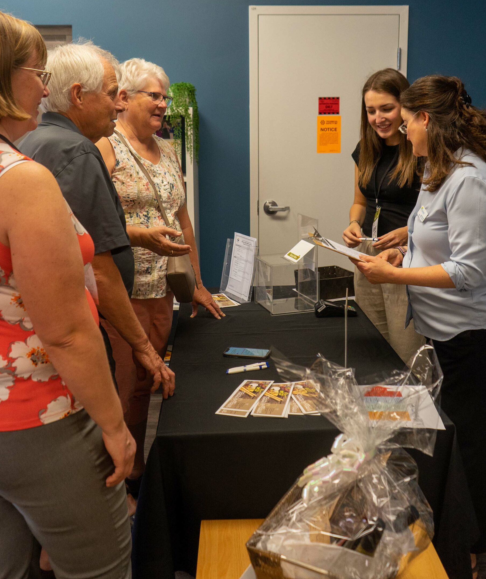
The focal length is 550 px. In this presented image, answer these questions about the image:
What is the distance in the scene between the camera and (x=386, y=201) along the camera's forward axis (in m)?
2.43

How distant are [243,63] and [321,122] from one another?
2.18ft

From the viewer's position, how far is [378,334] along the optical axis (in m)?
1.97

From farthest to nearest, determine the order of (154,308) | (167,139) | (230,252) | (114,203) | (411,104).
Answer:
(167,139)
(230,252)
(154,308)
(411,104)
(114,203)

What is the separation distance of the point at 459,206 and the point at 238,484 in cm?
99

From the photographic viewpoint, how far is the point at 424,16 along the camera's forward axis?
376 cm

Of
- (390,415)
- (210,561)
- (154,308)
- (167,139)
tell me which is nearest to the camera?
(390,415)

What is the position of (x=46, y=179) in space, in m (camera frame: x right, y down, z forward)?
(-0.30, -0.17, 0.84)

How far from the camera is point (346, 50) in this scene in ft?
12.3

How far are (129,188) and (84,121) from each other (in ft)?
1.68

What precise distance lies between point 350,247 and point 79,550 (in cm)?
185

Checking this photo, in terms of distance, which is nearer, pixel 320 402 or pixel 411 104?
pixel 320 402

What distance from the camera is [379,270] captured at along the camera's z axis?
5.81 feet

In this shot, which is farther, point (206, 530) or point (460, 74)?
point (460, 74)

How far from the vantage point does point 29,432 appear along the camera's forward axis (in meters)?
0.90

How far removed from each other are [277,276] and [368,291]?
0.44 meters

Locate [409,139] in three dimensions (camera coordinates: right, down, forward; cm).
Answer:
(55, -49, 182)

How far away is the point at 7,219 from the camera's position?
81 cm

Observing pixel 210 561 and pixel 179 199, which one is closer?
pixel 210 561

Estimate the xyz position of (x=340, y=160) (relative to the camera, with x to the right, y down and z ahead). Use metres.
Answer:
(0.69, -0.91, 3.90)

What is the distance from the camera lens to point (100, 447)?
3.20 ft

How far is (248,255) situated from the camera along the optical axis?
2453 mm

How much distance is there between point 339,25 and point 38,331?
3.52 m
